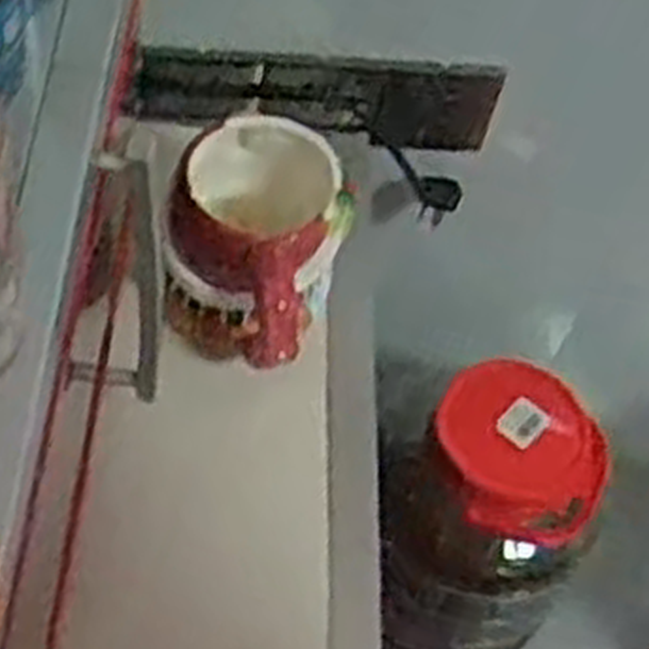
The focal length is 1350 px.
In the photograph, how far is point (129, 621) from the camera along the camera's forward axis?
934 millimetres

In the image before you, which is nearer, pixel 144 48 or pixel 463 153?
pixel 144 48

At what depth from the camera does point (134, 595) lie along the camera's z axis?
93.1 cm

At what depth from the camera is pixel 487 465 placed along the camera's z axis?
108.4cm

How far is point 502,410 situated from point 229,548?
26.3 cm

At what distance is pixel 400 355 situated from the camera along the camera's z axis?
4.441 ft

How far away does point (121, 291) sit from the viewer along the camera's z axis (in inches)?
29.54

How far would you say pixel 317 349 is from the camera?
880mm

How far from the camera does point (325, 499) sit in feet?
3.06

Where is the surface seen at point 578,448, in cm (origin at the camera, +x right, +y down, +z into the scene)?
(19.9, 9.9, 110.1)

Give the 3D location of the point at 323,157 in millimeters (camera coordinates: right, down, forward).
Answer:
(-2, -102, 839)

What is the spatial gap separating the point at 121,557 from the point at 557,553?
1.200 ft

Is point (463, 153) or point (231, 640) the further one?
point (463, 153)

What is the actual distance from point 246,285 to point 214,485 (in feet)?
0.60

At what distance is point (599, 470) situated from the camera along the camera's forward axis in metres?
1.11

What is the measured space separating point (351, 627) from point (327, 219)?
1.071 ft

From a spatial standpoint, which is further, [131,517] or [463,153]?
[463,153]

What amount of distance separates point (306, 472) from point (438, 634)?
0.40 m

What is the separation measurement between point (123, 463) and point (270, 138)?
9.50 inches

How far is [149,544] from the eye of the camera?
0.93m

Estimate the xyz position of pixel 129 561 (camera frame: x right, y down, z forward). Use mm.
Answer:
(-135, 165, 926)
